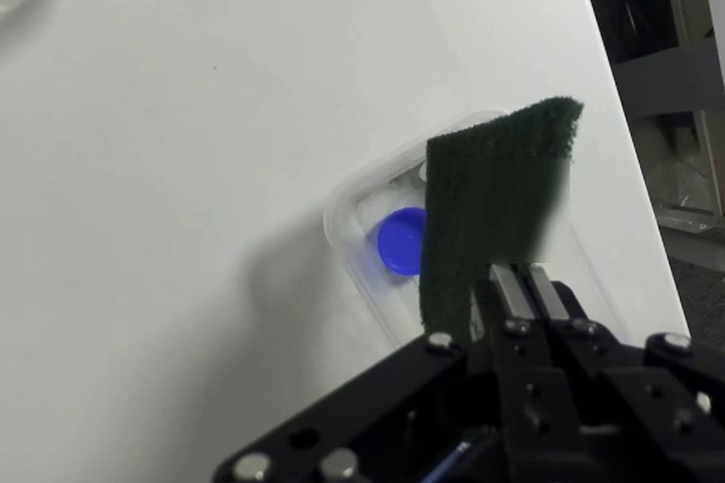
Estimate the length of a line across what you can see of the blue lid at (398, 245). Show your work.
Physical span ≈ 3.6 cm
Edge pixels: (396, 272), (403, 208)
Apparent span = sqrt((403 - 396)^2 + (272 - 208)^2) = 64 px
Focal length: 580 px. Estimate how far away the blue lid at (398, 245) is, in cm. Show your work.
Distance = focal length * physical span / apparent span = 580 * 3.6 / 64 = 32.6 cm
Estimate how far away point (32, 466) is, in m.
0.32
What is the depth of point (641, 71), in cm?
75.8
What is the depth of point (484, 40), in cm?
32.8
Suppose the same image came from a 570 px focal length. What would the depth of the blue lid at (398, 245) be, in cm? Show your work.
Distance = focal length * physical span / apparent span = 570 * 3.6 / 64 = 32.1 cm
